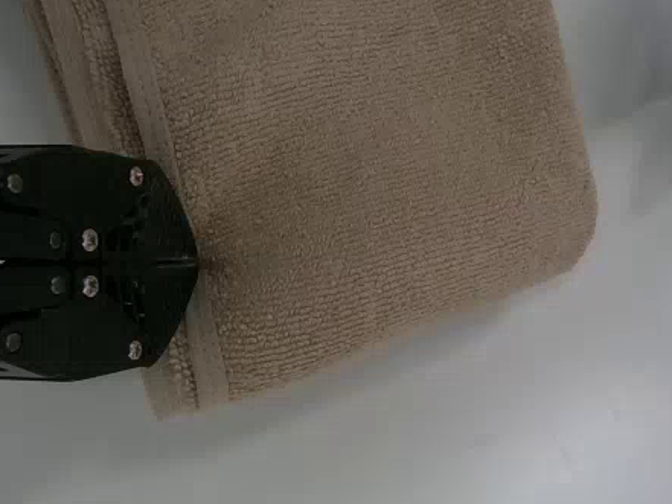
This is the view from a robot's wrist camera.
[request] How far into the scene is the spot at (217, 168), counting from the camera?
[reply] approximately 200 millimetres
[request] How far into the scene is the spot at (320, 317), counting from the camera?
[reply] approximately 207 millimetres
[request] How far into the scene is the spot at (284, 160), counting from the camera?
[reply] approximately 208 millimetres
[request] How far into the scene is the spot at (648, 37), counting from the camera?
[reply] approximately 331 millimetres
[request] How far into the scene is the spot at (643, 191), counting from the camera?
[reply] approximately 321 millimetres
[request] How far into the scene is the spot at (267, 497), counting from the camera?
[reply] approximately 231 millimetres
